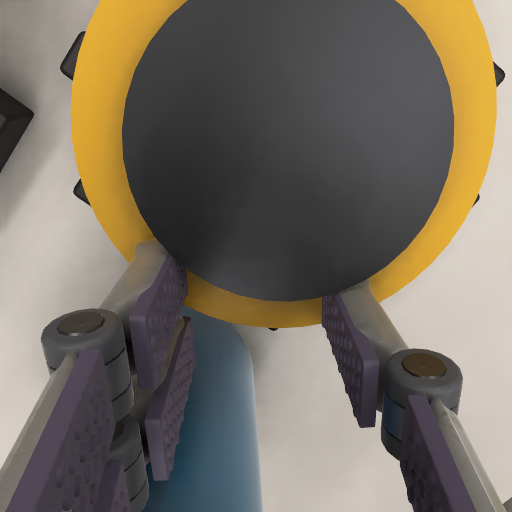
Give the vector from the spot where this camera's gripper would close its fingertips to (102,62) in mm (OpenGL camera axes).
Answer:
(-40, 71, 8)

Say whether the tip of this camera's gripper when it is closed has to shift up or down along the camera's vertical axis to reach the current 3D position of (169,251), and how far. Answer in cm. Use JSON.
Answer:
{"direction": "up", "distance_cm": 2.2}

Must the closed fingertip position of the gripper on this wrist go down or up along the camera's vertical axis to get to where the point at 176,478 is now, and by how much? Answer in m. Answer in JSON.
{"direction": "down", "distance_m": 0.041}

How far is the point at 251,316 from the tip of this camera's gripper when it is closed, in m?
0.020

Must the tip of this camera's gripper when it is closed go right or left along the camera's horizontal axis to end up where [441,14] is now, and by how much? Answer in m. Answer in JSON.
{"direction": "right", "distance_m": 0.046}

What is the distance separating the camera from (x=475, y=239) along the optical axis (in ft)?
0.737

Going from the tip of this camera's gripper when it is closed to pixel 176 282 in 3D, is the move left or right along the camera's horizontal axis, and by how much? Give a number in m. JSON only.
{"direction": "left", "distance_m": 0.022}

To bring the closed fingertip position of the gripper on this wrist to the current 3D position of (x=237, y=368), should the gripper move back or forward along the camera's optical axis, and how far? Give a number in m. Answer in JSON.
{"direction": "forward", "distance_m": 0.077}

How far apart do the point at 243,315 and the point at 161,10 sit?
8.8 centimetres

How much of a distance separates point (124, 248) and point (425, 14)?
0.338 ft

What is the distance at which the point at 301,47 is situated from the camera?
0.107 metres

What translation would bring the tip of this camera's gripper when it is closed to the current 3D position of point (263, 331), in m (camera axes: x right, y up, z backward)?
(0.004, -0.018, -0.111)

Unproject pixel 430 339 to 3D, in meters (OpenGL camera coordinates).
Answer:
(0.089, -0.043, -0.244)

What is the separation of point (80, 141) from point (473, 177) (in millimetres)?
110

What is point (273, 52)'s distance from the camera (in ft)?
0.352

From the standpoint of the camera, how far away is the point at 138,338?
0.097 m

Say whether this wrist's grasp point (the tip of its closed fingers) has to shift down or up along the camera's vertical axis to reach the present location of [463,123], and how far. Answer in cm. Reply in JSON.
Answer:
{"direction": "up", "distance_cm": 5.7}

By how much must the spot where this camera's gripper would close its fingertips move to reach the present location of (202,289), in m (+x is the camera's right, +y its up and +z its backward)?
(-0.017, 0.010, -0.016)

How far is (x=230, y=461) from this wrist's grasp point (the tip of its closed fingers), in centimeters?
5.1

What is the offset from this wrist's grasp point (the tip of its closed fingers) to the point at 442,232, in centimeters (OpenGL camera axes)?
(5.5, 2.8, -1.0)
